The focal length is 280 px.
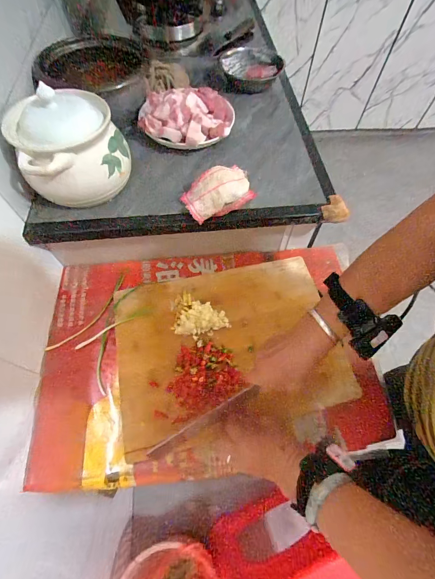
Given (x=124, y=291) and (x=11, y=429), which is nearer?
(x=11, y=429)

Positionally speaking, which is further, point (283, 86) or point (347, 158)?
point (347, 158)

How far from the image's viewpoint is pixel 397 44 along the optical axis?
4.881ft

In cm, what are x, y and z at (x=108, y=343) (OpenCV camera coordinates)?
(-19.9, 9.9, 52.9)

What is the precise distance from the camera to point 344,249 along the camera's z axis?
2.133 feet

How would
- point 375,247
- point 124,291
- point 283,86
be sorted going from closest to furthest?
point 375,247 < point 124,291 < point 283,86

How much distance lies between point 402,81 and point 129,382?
7.435 feet

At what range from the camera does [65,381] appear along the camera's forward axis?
0.506 m

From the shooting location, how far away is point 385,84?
1702mm

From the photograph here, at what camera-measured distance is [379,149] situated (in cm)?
193.2

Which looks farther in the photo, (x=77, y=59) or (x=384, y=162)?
(x=384, y=162)

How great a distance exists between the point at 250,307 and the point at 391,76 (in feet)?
6.490

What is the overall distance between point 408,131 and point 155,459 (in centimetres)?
247.8

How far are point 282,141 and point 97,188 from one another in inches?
16.12

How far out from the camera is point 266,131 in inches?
25.14

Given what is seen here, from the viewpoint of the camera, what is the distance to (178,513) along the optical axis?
36.56 inches

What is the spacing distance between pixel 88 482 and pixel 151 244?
0.420 meters

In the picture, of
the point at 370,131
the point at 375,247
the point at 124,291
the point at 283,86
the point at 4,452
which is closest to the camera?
the point at 375,247

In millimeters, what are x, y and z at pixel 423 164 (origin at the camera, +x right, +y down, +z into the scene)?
(1407, -846, 1859)

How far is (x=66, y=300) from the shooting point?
23.12 inches

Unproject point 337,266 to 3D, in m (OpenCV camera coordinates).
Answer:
(0.272, -0.052, 0.627)

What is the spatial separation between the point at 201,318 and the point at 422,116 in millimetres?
2277

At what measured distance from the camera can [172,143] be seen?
56.4cm
